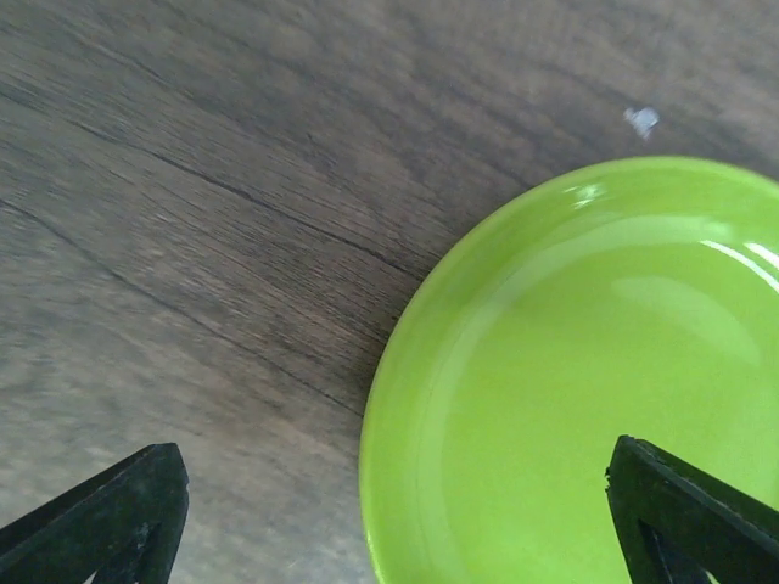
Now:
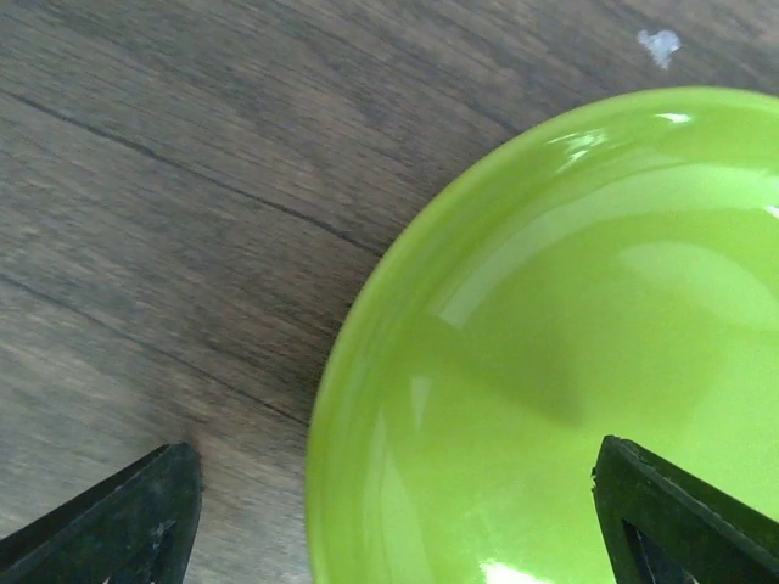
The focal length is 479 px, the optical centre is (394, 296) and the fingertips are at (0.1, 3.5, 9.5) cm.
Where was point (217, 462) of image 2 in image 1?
[285, 441]
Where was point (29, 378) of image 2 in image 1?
[146, 366]
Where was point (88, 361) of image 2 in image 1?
[191, 354]
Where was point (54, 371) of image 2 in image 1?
[165, 361]
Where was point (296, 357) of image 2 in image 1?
[350, 357]
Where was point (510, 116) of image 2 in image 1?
[522, 173]
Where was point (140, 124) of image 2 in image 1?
[242, 175]
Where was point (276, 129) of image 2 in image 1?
[343, 181]
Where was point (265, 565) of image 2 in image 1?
[319, 527]
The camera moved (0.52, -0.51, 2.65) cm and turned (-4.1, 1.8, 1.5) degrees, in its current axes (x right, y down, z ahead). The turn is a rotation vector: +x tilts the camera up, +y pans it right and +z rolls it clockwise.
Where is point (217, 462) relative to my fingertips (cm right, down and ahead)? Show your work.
Match in image 1: (285, 441)
Lens distortion: small
Corrected for the turn = (285, 441) rotated by (4.1, -1.8, -1.5) degrees = (275, 408)
Disparity in x = 275 - 217 = 58 px
Pixels from centre = 275 - 394 = -119 px
Depth = (focal length · move right - pixels from centre · move ahead) / disparity = (479 · 0.52 - (-119) · 2.65) / 58 = (249.08 - (-315.35)) / 58 = 564.43 / 58 = 9.7 cm
Right of the camera = (x - centre x) · depth / focal length = (217 - 394) · 9.7 / 479 = -3.6 cm
Down from the camera = (y - centre y) · depth / focal length = (462 - 296) · 9.7 / 479 = 3.4 cm
Offset = (right, down, depth) - fingertips = (-3.6, 3.4, 9.7) - (0.1, 3.5, 9.5) = (-3.7, -0.1, 0.2) cm
Between the fingers? maybe
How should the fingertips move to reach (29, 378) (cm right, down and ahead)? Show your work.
Match in image 1: (146, 366)
Lens distortion: small
Corrected for the turn = (146, 366) rotated by (4.1, -1.8, -1.5) degrees = (130, 339)
Disparity in x = 130 - 29 = 101 px
Pixels from centre = 130 - 394 = -264 px
Depth = (focal length · move right - pixels from centre · move ahead) / disparity = (479 · 0.52 - (-264) · 2.65) / 101 = (249.08 - (-699.6)) / 101 = 948.68 / 101 = 9.4 cm
Right of the camera ≈ -7.3 cm
Down from the camera ≈ 1.7 cm
Offset = (right, down, depth) - fingertips = (-7.3, 1.7, 9.4) - (0.1, 3.5, 9.5) = (-7.4, -1.8, -0.1) cm
Between the fingers? no
